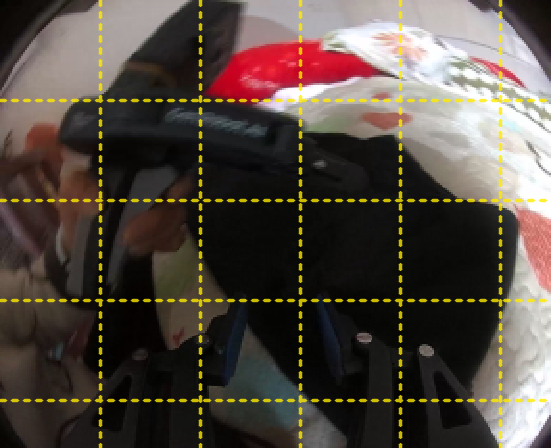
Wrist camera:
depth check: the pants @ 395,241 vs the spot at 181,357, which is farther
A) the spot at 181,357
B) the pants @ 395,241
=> B)
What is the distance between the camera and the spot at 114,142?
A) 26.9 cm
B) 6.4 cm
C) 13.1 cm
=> B)
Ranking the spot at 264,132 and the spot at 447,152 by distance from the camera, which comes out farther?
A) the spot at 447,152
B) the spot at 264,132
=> A)
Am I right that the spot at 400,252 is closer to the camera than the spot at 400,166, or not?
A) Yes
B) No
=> A)
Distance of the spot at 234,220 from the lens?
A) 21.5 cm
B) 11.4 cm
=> A)
